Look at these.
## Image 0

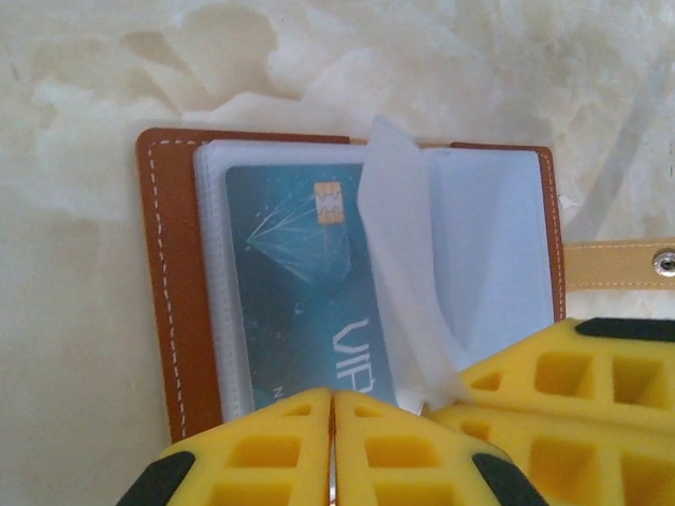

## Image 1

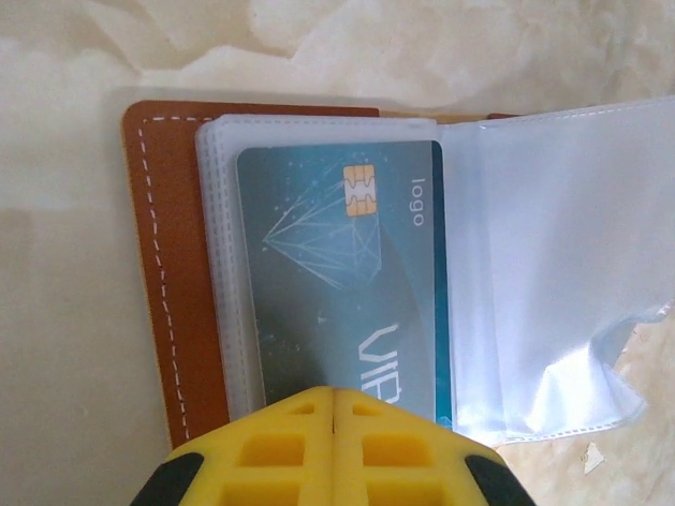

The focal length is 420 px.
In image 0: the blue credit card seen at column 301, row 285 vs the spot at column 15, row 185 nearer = the spot at column 15, row 185
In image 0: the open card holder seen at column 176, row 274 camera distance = 9.9 cm
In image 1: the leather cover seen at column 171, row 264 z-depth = 8.4 cm
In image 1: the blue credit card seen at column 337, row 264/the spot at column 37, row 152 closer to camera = the spot at column 37, row 152
